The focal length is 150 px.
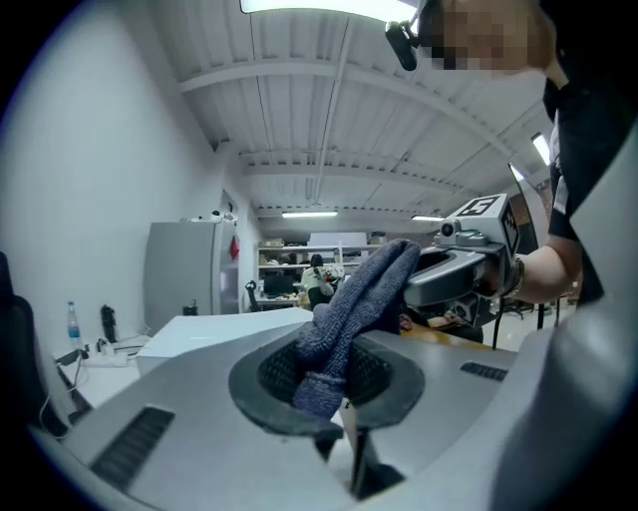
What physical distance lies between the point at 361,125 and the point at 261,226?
10.744 feet

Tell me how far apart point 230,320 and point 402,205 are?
437.7 cm

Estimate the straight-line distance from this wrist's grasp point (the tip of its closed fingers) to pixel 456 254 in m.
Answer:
0.157

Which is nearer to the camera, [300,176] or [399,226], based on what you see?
[300,176]

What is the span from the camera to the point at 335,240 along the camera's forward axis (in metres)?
4.093

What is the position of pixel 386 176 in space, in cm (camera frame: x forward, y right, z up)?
(242.8, 118.4, 133.8)

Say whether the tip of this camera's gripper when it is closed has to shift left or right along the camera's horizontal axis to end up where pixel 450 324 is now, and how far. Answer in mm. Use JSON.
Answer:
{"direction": "right", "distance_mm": 1017}

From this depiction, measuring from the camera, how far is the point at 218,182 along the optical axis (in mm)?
1459

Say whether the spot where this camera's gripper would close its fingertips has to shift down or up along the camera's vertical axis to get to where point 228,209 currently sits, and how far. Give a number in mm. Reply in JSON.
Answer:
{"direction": "up", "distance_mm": 570}

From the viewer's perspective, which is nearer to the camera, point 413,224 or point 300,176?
point 300,176

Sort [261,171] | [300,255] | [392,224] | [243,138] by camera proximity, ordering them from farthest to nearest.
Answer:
[392,224]
[300,255]
[261,171]
[243,138]

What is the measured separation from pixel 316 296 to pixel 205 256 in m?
1.153

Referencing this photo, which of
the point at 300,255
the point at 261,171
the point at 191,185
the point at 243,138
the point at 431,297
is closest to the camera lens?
the point at 431,297

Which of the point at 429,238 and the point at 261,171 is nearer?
the point at 261,171

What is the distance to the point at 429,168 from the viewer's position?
7.307ft

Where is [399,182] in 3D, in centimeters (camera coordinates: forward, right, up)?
(245.8, 145.3, 126.1)

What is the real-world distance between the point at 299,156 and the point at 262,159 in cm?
58.4

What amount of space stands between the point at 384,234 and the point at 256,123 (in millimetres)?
3627

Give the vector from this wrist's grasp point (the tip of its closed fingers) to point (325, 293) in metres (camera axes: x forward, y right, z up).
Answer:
(1.406, 0.044, -0.395)

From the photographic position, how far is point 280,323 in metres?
0.392

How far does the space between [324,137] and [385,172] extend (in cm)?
136.0

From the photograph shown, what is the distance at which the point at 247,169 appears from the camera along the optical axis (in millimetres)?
2123

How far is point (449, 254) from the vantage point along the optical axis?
0.147 m

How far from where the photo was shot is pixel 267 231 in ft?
13.114

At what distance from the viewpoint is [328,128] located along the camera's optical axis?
1418mm

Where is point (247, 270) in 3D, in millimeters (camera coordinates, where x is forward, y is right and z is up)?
(2797, -1436, -406)

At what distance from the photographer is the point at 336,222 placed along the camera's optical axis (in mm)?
4089
